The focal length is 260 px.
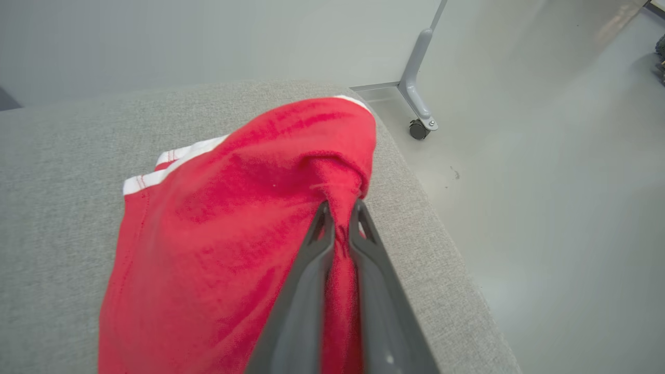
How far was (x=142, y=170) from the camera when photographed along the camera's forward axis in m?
0.199

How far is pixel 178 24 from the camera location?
1.572 ft

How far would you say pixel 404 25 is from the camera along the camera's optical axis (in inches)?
25.97

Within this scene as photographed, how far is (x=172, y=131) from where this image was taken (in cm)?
22.4

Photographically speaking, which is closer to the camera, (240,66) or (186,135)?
(186,135)

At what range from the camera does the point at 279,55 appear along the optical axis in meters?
0.609

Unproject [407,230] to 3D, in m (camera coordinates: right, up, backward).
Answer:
(0.064, -0.037, -0.218)

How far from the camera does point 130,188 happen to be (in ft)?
0.609

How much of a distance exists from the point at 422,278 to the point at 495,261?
0.456 m

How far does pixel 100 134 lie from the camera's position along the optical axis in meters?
0.211

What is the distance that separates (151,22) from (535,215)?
92.6 cm

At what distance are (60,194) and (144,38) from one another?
451 millimetres

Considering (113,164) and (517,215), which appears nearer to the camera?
(113,164)

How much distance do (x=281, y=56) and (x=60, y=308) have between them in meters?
0.610

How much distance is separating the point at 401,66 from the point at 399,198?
68.4 centimetres

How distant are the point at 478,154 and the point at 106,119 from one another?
76.0cm

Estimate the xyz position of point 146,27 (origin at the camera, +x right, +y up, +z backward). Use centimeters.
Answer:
(-34.7, 30.2, -46.2)

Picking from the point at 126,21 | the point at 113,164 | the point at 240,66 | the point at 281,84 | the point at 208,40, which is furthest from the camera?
the point at 240,66

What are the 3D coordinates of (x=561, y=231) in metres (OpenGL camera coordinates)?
(0.551, -0.106, -0.595)

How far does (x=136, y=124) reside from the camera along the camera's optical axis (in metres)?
0.222

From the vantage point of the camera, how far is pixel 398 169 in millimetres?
258

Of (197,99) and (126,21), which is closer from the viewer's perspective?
(197,99)

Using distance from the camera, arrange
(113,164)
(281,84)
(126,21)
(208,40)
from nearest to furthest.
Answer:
(113,164) < (281,84) < (126,21) < (208,40)
